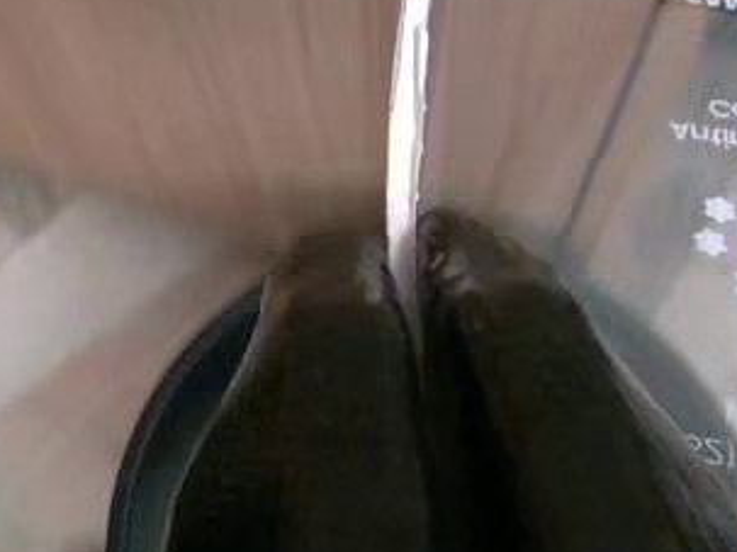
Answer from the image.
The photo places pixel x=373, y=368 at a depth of 6.7 centimetres.
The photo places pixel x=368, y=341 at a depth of 6.9 centimetres.
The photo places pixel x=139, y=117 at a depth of 55.6 centimetres.
